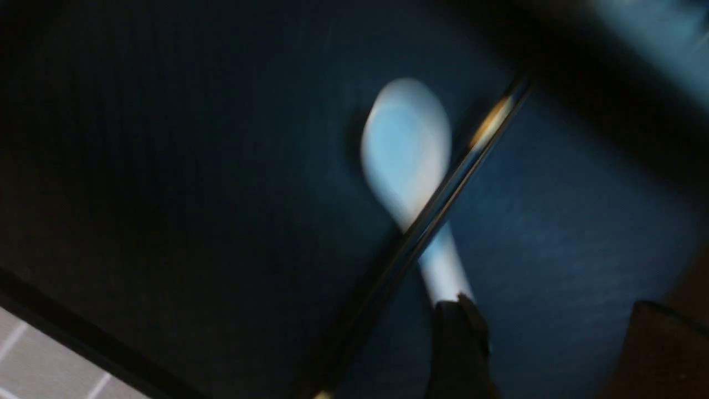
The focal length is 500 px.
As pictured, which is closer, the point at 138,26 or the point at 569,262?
the point at 138,26

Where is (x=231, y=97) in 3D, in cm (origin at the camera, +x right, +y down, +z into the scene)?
(-6.9, -5.8, 26.3)

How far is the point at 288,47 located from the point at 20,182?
15.0cm

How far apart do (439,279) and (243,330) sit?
11.0cm

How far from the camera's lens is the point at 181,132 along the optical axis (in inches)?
10.23

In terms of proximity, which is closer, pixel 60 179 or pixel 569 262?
pixel 60 179

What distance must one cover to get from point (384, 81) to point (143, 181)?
0.451 ft

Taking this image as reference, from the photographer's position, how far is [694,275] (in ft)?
0.99

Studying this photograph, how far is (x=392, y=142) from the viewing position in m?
0.27

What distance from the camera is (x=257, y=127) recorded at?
0.873ft

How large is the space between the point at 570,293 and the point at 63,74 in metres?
0.30

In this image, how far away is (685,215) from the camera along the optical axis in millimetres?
305

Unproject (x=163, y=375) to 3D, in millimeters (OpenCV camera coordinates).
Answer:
(-104, 87, 263)

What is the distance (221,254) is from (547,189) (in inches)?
7.35

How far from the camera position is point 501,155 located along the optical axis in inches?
11.31

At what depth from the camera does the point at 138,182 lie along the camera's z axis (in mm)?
257

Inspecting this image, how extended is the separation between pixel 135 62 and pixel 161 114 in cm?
2.9

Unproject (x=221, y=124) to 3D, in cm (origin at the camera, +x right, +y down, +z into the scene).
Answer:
(-7.5, -4.4, 26.3)

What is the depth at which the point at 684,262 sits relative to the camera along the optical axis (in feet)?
1.00

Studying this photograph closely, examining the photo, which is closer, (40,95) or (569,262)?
(40,95)

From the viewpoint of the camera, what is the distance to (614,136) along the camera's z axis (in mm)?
297
